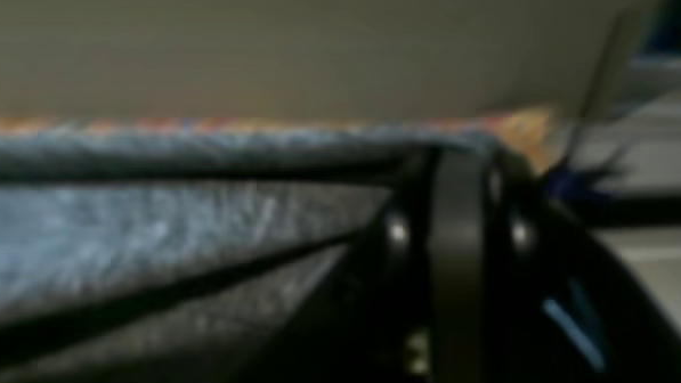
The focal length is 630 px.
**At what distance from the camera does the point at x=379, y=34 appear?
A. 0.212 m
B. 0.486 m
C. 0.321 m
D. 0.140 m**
B

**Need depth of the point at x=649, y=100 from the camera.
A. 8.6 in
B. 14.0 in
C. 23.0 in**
C

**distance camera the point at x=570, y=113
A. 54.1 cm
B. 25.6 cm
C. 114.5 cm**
A

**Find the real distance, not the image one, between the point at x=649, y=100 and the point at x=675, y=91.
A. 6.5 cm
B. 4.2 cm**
B

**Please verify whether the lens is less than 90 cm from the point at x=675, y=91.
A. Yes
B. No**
A

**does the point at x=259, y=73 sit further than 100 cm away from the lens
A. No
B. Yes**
A

